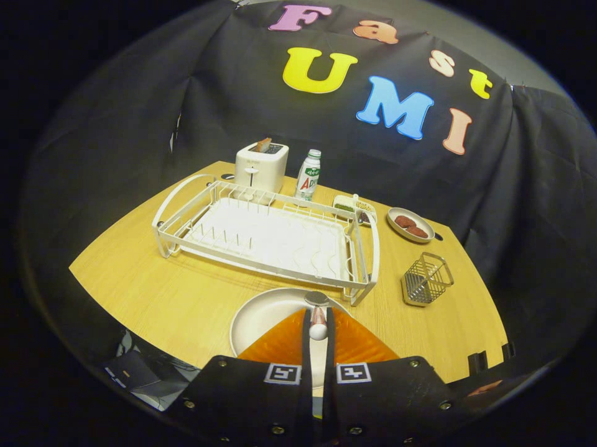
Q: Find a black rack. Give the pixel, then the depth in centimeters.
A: I can't tell, because I don't see any black rack.
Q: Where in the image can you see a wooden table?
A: (168, 298)
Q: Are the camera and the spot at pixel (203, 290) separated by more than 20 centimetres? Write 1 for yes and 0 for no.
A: 1
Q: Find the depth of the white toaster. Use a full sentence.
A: As far as I can tell, the white toaster is 48.6 centimetres from the camera.
